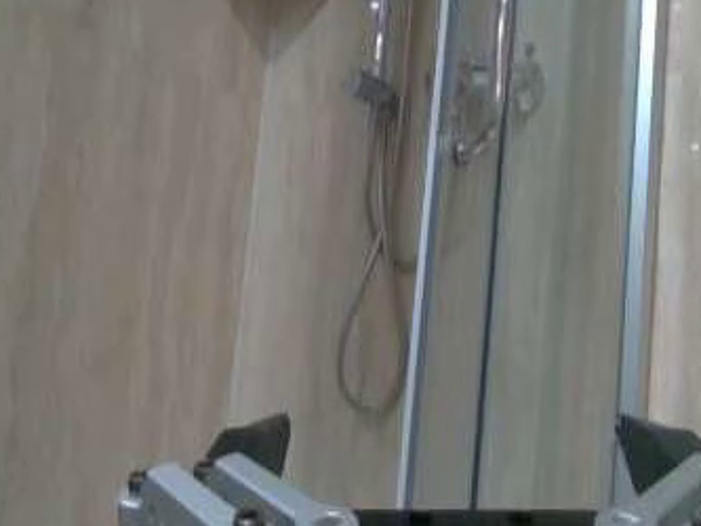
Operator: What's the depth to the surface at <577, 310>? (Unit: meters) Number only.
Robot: 0.984
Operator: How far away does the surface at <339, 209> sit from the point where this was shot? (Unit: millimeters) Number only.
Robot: 1338
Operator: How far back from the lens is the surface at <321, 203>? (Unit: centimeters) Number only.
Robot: 137.5
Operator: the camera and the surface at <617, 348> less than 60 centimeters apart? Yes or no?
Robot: no
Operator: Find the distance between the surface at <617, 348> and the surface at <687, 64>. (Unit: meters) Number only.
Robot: 0.319
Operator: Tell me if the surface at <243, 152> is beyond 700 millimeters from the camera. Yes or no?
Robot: yes
